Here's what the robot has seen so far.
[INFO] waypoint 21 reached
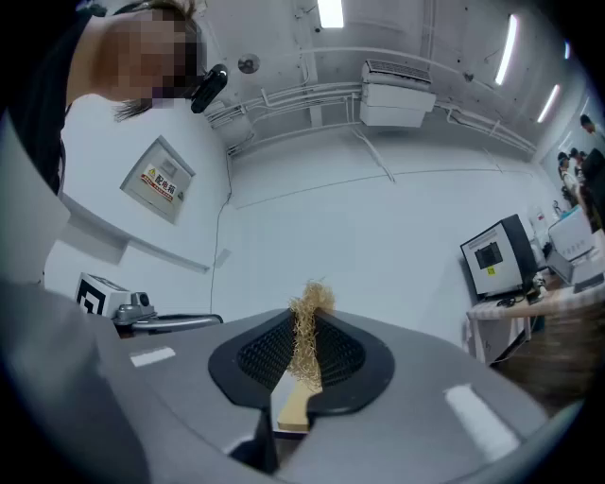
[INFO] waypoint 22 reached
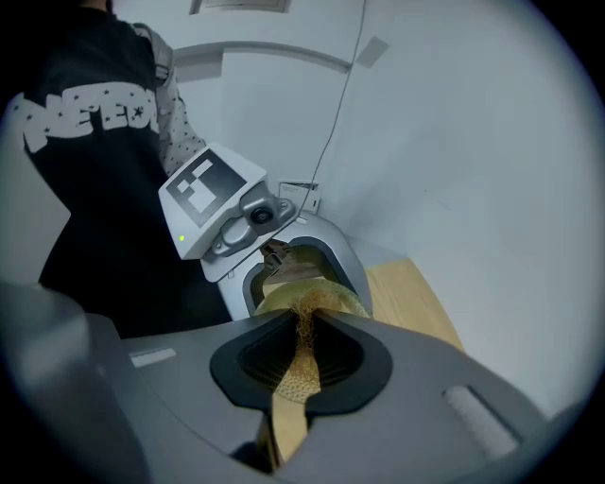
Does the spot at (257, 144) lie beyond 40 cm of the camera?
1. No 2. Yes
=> 2.
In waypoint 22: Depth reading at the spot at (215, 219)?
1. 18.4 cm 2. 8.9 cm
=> 2.
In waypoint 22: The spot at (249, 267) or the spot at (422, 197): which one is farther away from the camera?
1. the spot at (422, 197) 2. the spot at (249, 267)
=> 1.
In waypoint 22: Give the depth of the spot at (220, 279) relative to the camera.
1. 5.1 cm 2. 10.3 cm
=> 2.
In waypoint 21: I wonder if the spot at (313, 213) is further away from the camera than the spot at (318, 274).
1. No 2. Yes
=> 2.
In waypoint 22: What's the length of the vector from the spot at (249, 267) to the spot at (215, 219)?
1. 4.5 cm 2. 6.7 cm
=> 1.
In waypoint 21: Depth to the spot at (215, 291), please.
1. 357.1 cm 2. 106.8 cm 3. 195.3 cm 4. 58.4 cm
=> 2.
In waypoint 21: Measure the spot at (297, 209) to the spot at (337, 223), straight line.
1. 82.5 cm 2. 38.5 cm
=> 2.
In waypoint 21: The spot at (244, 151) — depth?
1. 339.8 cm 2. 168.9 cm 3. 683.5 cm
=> 2.
